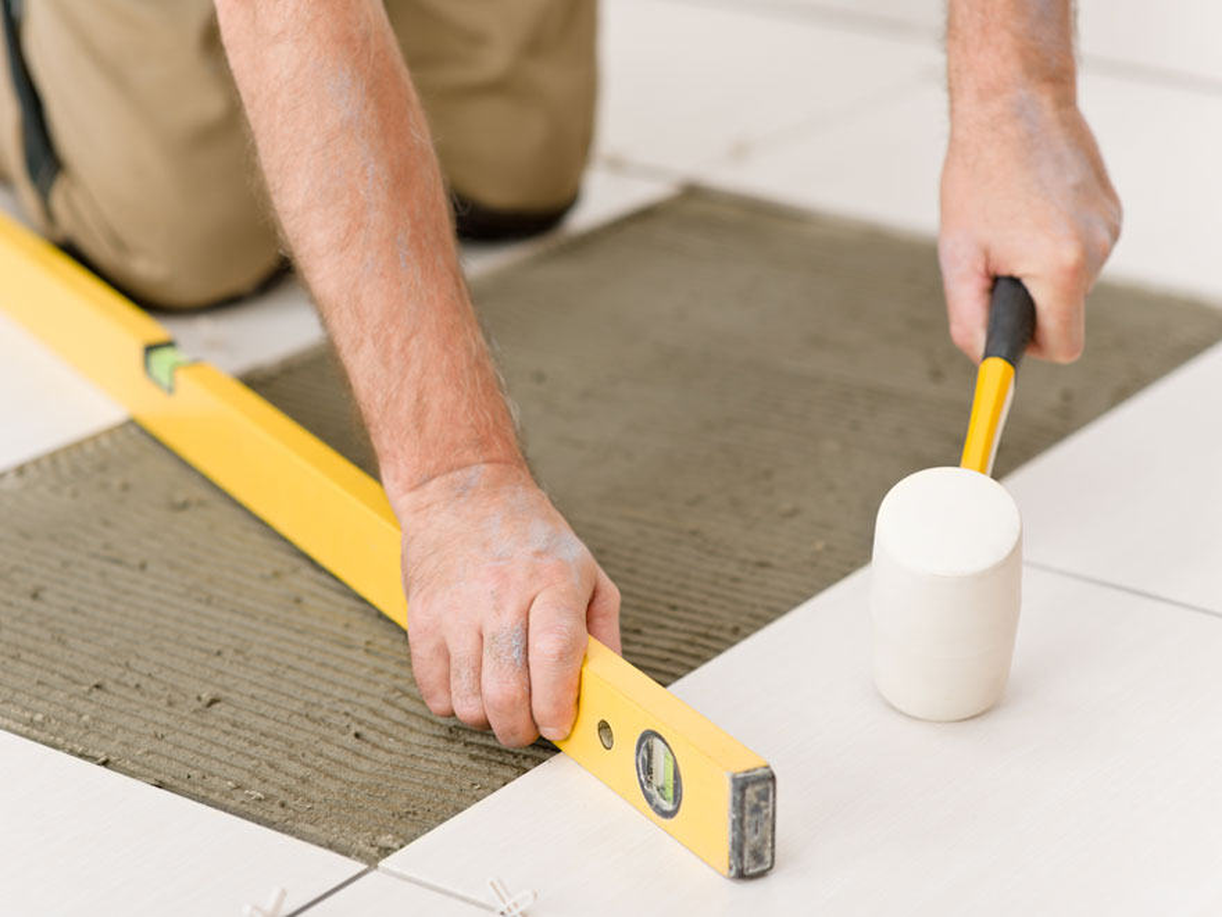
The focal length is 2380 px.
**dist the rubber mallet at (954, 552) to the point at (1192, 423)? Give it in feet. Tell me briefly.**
distance from the rubber mallet at (954, 552) to the point at (1192, 423) is roughly 1.2 ft

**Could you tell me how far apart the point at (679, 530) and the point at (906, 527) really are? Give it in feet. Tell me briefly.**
Between the point at (679, 530) and the point at (906, 527), the distance is 0.8 ft.

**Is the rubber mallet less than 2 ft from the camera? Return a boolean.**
False

